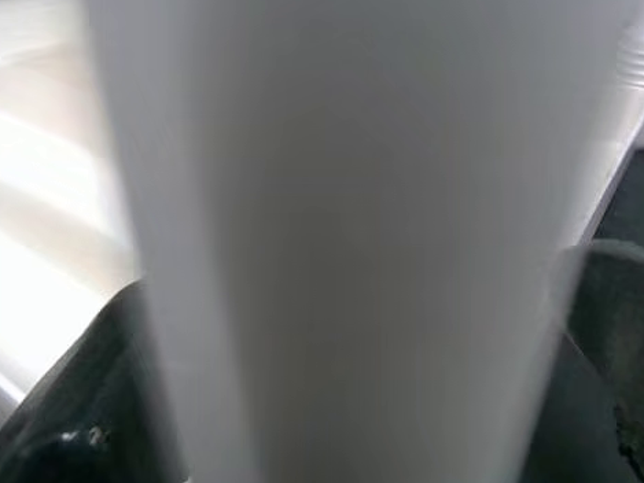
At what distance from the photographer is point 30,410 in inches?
2.65

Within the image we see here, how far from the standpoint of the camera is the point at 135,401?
0.070 meters

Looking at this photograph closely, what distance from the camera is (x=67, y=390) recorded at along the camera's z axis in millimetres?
66

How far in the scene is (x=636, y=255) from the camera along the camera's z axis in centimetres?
7.7

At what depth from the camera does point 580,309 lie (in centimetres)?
8.1

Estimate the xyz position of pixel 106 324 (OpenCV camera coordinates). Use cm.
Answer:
(-2.9, 1.1, 7.6)

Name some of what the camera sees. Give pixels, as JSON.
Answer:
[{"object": "leg", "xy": [341, 210]}]

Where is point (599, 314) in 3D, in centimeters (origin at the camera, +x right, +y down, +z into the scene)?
(3.9, 1.0, 7.6)

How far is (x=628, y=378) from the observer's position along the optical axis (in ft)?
0.237

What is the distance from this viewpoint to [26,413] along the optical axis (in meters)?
0.068

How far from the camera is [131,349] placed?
0.074m
